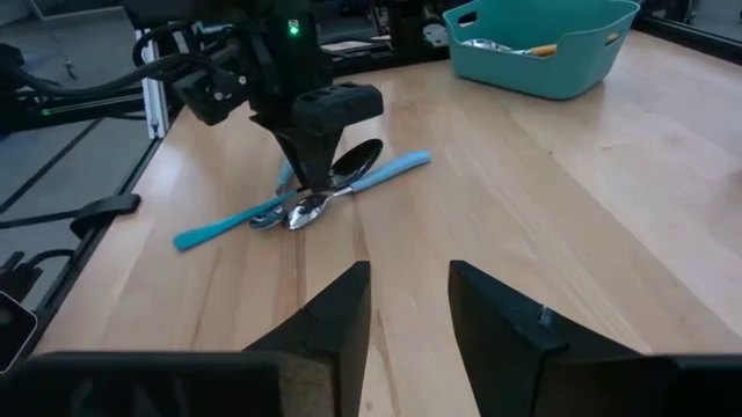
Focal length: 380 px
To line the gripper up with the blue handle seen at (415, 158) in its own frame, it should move 1.1 inches right and 0.9 inches down.
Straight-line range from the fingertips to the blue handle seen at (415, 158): 10.2 inches.
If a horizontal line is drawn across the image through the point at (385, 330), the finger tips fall above it.
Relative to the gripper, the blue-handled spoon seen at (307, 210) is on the left.
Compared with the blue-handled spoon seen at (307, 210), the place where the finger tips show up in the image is lower.
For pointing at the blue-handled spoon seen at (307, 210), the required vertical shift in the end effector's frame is down.
